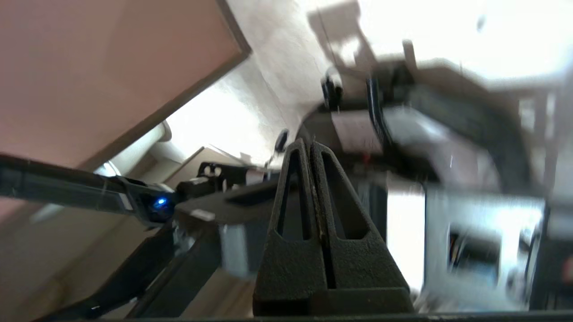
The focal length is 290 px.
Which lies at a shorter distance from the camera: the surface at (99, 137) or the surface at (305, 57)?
the surface at (99, 137)

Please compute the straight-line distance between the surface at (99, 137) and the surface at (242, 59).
19.1in

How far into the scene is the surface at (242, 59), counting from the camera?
37.3in

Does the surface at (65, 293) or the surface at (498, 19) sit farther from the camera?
the surface at (65, 293)

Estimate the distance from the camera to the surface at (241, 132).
53.0in

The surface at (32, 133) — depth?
23.4in

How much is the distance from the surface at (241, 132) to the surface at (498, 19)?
40.1in

